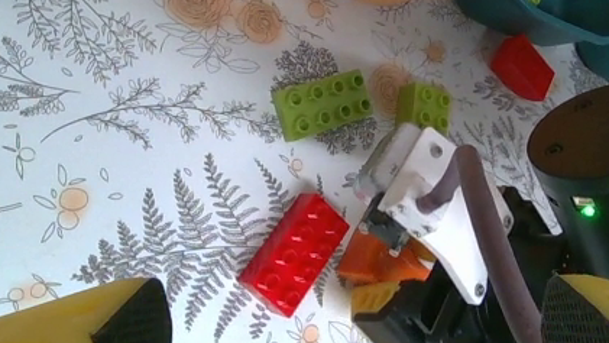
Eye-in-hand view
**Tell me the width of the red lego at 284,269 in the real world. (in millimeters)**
35mm

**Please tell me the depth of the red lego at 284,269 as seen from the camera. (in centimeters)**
30.9cm

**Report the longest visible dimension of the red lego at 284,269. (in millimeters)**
64mm

